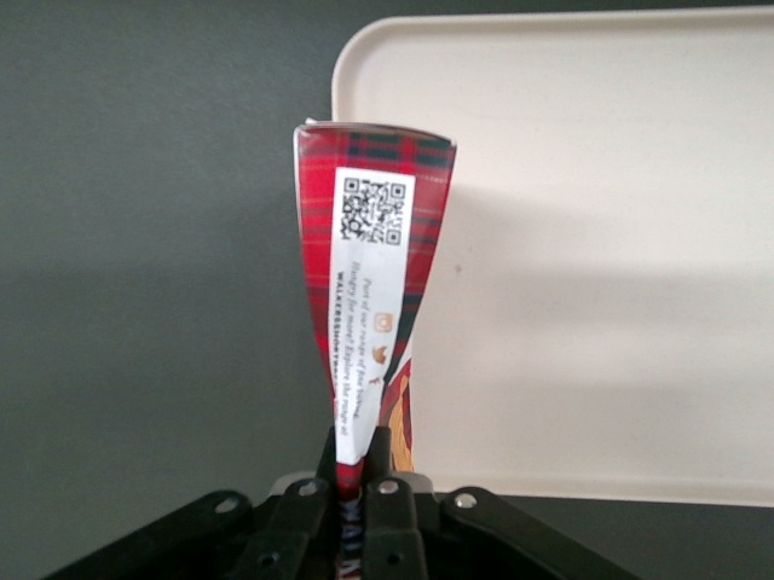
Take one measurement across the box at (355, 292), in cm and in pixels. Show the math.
Actual size ~ 8.2 cm
Edges: (336, 450), (377, 124)
Apparent size = sqrt((377 - 336)**2 + (450 - 124)**2) = 329 px
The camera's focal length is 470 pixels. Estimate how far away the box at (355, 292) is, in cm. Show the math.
Distance = focal length * actual size / apparent size = 470 * 8.2 / 329 = 11.7 cm
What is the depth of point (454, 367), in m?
0.282
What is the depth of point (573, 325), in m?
0.271
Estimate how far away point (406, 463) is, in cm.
15.7
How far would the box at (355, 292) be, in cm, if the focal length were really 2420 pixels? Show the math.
Distance = focal length * actual size / apparent size = 2420 * 8.2 / 329 = 60.3 cm
